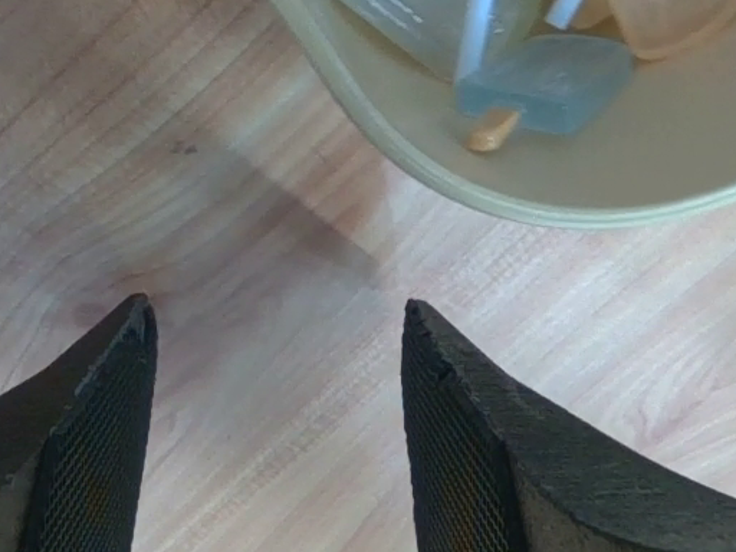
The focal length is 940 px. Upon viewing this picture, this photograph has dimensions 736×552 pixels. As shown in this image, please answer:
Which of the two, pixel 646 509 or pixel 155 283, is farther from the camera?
pixel 155 283

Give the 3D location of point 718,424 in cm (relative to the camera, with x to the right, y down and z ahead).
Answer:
(7.1, 3.0, 20.0)

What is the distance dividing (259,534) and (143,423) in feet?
0.230

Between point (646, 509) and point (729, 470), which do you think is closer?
point (646, 509)

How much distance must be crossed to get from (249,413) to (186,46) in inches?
2.83

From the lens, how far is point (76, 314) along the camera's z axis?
150 millimetres

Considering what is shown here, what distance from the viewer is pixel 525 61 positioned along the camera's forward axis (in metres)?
0.126

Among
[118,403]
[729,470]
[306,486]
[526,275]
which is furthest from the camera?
[729,470]

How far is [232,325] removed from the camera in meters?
0.158

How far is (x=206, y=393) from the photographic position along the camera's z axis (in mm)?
166

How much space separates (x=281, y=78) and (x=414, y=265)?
42 millimetres

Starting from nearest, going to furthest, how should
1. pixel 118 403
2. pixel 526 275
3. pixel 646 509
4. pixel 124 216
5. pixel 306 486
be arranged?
pixel 646 509 → pixel 118 403 → pixel 124 216 → pixel 526 275 → pixel 306 486

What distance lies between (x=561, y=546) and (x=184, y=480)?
0.124 metres

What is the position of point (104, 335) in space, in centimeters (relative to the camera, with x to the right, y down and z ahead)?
(-3.5, 0.8, 12.2)

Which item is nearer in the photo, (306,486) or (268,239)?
(268,239)

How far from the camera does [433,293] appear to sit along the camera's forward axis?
164 mm

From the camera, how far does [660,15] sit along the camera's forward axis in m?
0.124

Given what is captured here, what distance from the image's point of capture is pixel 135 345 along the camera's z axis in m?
0.123

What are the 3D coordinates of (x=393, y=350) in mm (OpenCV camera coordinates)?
(4, 13, 169)

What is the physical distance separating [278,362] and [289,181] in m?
0.037

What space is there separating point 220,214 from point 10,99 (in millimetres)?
36

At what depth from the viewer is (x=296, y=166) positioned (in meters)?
0.143

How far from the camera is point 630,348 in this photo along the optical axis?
18.2cm
